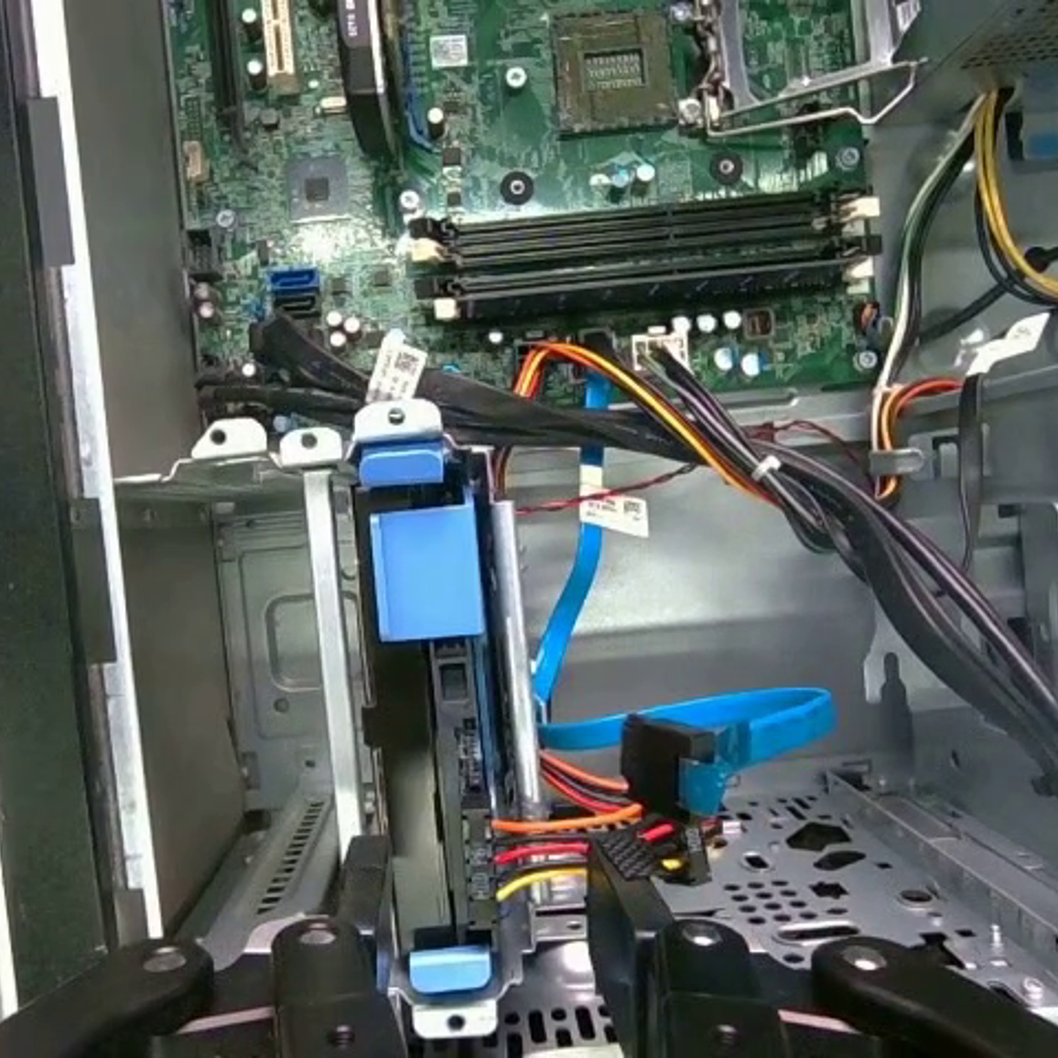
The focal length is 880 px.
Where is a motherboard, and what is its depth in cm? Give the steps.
Pixel: (483, 177)
Edge pixels: (184, 196), (862, 196)
Size in the image = 862 − 184 = 678 px
True size ≈ 23.7 cm
Distance = focal length × true size / size in the image = 880 × 23.7 / 678 = 30.8 cm
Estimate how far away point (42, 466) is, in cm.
16.1
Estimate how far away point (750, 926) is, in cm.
23.2
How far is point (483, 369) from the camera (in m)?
0.315
